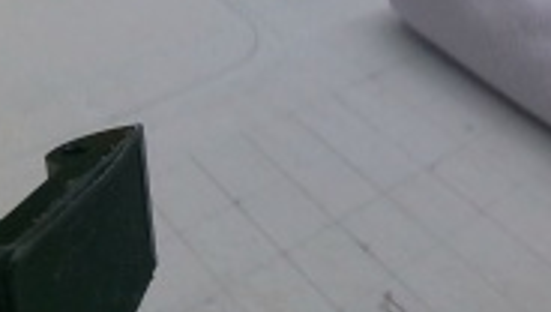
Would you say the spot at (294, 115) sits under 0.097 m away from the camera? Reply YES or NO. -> NO
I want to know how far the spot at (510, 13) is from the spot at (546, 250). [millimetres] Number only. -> 89
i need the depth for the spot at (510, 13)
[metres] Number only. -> 0.226
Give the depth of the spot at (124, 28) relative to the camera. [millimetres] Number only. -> 268
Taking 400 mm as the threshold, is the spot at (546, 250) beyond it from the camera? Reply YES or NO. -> NO
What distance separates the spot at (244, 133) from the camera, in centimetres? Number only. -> 22.2
